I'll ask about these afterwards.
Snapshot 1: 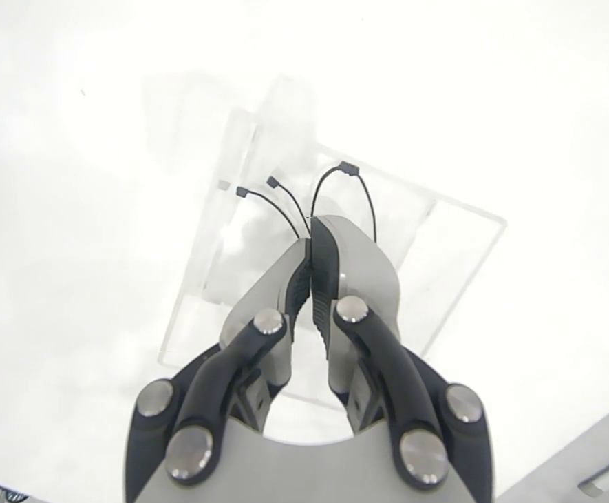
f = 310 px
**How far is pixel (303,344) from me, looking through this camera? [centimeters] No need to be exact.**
About 17 cm.

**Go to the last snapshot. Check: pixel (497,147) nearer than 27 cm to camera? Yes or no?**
Yes.

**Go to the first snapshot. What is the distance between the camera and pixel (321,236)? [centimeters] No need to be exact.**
About 11 cm.

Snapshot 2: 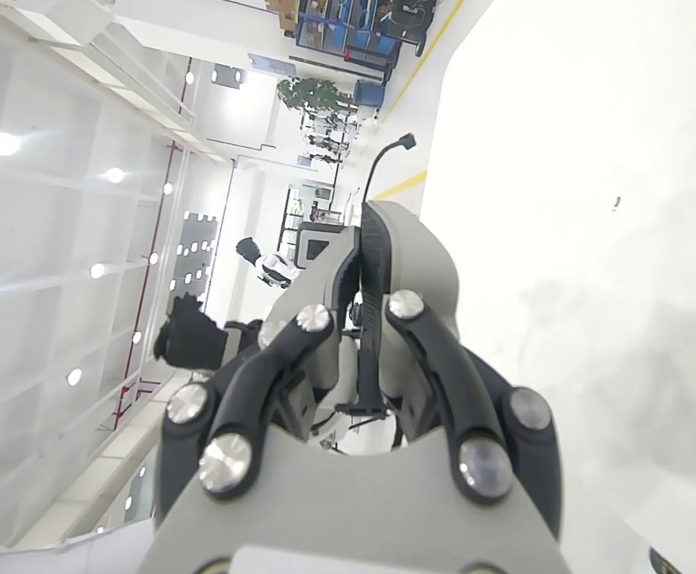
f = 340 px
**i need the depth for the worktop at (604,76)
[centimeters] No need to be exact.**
About 26 cm.

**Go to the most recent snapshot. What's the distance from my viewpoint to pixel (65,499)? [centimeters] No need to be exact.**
About 604 cm.

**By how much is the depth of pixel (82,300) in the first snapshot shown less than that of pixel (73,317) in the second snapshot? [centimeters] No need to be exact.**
548 cm.

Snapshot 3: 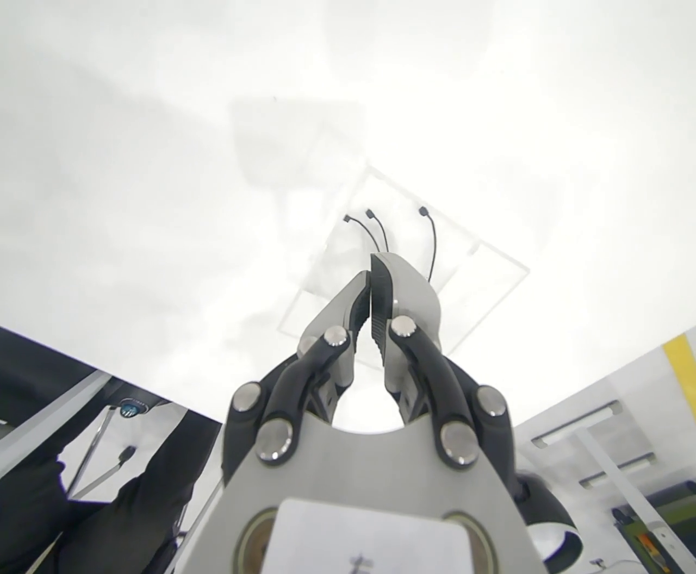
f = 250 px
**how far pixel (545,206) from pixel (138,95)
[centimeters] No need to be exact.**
About 23 cm.

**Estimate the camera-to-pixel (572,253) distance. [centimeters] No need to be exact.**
About 16 cm.

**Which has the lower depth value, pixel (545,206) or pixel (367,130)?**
Pixel (367,130).

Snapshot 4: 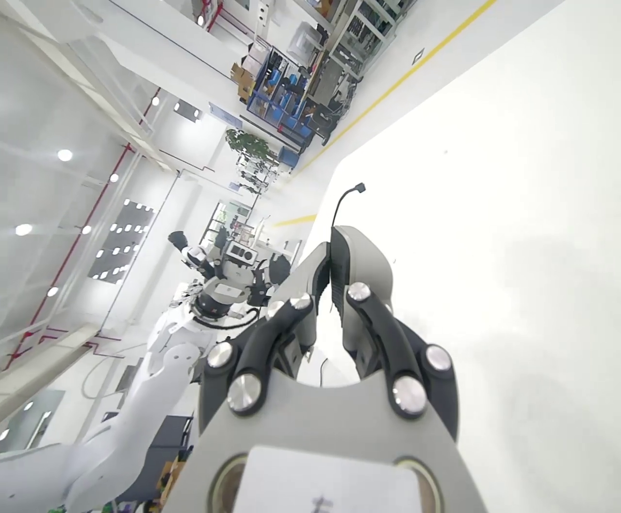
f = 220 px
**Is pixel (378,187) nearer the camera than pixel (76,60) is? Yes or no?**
Yes.

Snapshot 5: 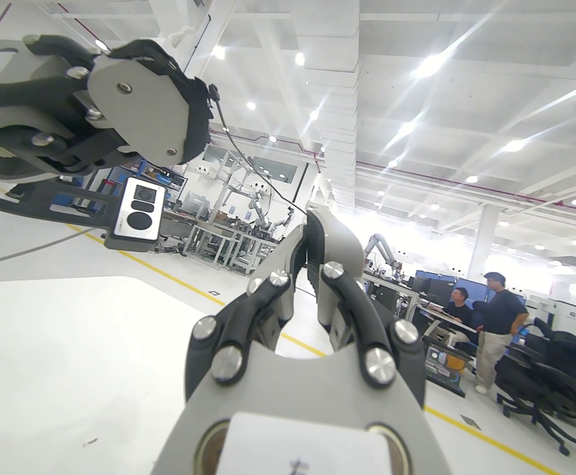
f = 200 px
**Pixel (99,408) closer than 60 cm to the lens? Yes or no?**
Yes.

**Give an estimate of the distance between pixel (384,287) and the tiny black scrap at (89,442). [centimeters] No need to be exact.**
About 365 cm.

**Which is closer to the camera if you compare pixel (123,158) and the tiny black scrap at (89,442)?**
Pixel (123,158).

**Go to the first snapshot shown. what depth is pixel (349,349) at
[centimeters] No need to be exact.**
About 8 cm.

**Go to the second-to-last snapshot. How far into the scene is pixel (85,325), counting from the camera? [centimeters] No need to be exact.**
About 550 cm.

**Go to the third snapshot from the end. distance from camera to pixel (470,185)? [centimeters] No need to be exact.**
About 14 cm.

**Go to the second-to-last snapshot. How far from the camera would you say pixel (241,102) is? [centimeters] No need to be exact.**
About 423 cm.

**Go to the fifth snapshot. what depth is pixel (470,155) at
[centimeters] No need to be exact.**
About 407 cm.

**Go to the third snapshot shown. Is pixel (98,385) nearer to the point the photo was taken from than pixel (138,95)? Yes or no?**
No.

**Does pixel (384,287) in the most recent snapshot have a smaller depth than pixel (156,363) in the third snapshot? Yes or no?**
No.

